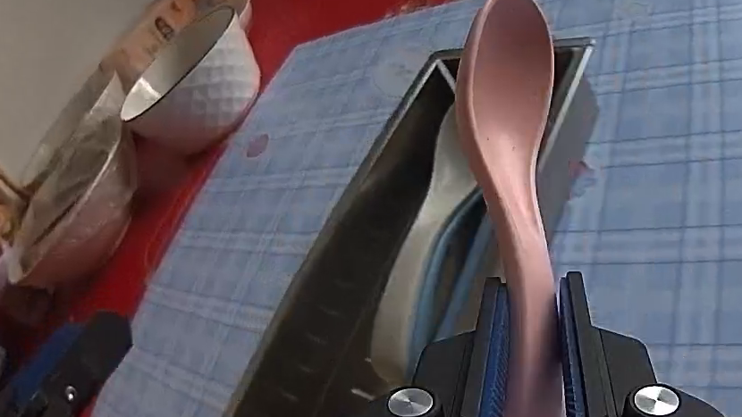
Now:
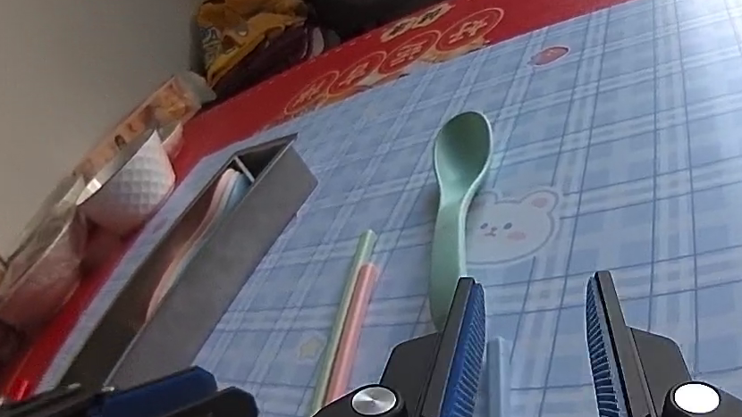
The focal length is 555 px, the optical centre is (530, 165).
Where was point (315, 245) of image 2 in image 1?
[667, 225]
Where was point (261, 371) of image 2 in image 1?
out of view
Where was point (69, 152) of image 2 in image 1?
[94, 41]
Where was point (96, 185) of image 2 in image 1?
[150, 92]
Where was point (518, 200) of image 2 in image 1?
out of view
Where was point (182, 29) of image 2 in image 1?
out of view
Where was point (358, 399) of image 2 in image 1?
on the gripper
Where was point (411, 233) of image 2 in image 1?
out of view
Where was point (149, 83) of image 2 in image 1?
out of view
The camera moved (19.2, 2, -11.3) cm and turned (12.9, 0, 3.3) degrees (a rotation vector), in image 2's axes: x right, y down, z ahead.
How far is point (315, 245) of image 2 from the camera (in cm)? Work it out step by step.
Same point in image 1: (667, 225)
Lens distortion: too large to triangulate
Depth by eye ≈ 32.2 cm
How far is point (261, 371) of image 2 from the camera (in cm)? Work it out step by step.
Same point in image 1: out of view, so can't triangulate
Depth by eye ≈ 24.5 cm
